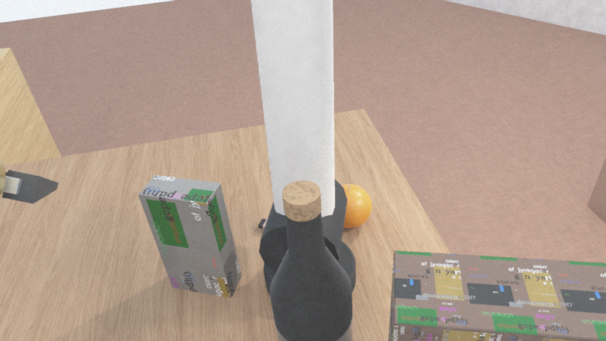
[request] farther from camera: the bottle at pixel column 310, row 275 than the box at pixel column 192, row 234?
[a] Yes
[b] No
[reply] [b]
[request] quick check: the spot at column 155, row 191 or the spot at column 460, row 336 closer to cam?
[a] the spot at column 460, row 336
[b] the spot at column 155, row 191
[reply] [a]
[request] hey which is further back, the spot at column 184, row 256 or the spot at column 341, row 151
[a] the spot at column 341, row 151
[b] the spot at column 184, row 256
[reply] [a]
[request] What's the range from the camera to the spot at column 193, row 290?
[a] 67.3 centimeters
[b] 145.0 centimeters
[reply] [a]
[request] Depth-wise, which is further back, the spot at column 339, row 78 or the spot at column 308, row 297?
[a] the spot at column 339, row 78
[b] the spot at column 308, row 297
[reply] [a]
